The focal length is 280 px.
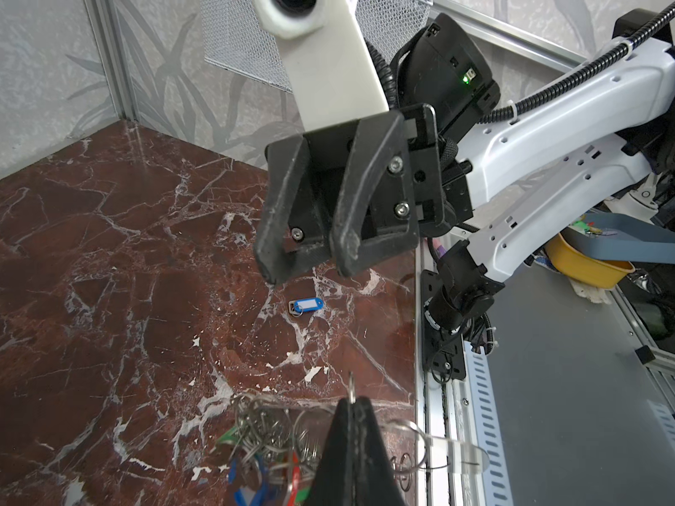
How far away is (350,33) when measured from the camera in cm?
12.9

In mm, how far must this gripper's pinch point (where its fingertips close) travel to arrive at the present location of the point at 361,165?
86

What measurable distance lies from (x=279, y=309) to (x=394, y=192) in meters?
0.347

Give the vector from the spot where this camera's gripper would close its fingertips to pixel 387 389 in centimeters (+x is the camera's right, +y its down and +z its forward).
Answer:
(6.7, 13.2, 31.0)

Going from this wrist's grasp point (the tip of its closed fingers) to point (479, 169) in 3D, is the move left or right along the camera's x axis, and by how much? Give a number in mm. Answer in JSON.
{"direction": "right", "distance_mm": 122}

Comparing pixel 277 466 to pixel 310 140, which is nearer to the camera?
pixel 310 140

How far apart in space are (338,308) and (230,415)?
206mm

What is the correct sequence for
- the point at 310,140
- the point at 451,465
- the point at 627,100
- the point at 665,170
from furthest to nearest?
the point at 451,465
the point at 665,170
the point at 627,100
the point at 310,140

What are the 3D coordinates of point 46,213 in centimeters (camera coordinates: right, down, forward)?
(-44.4, -5.7, 46.4)

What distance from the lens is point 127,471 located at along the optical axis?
294 mm

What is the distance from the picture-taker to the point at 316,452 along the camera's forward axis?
33.1cm

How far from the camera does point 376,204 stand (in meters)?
0.145

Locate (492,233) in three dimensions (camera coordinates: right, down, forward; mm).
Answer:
(211, -25, 371)

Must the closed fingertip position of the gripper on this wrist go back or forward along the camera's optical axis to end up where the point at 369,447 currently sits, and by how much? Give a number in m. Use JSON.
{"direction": "back", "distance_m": 0.024}

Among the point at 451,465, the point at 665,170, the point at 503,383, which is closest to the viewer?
the point at 665,170

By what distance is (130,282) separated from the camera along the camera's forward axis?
423mm

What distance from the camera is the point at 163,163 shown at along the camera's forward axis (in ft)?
1.987

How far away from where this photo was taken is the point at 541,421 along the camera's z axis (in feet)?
1.387

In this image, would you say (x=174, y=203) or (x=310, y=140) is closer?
(x=310, y=140)

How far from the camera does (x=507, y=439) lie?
1.288 ft

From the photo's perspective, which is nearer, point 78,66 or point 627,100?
point 627,100

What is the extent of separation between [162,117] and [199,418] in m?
0.674

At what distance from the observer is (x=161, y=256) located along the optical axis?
46.2 cm

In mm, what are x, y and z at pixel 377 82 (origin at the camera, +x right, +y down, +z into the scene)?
(20, -78, 138)

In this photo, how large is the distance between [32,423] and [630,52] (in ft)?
2.106

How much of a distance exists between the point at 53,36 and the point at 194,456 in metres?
0.704

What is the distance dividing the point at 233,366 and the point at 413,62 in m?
0.373
